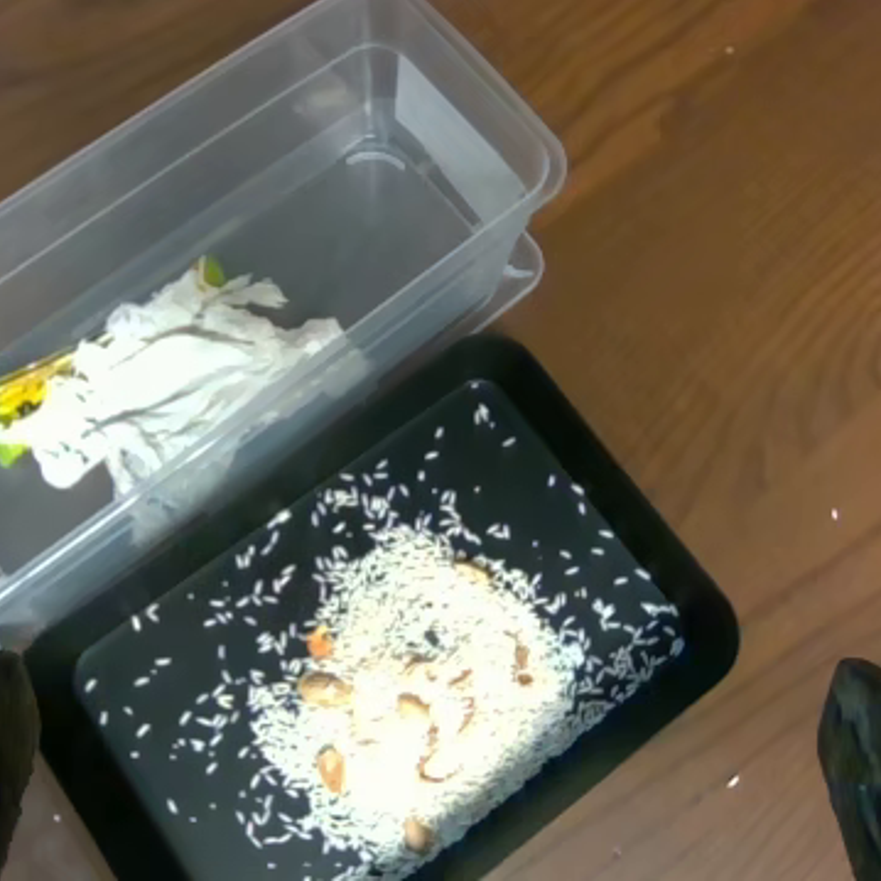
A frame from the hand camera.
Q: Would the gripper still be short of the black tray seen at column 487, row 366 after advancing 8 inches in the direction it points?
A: yes
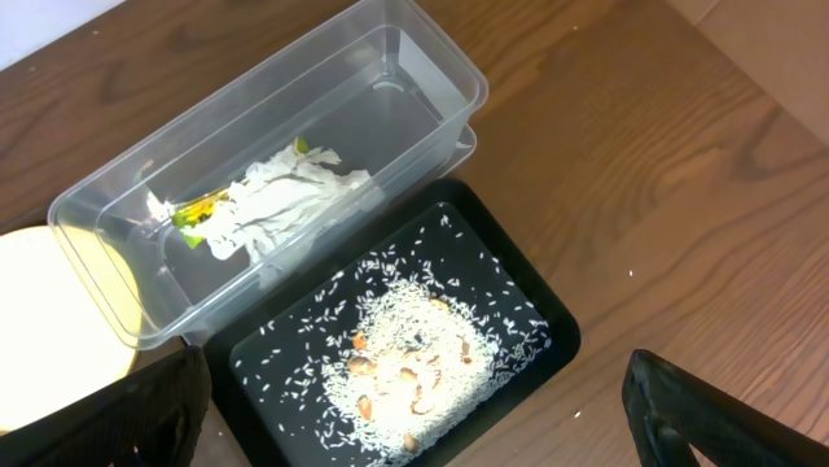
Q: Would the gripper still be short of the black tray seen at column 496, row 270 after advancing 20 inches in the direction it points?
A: no
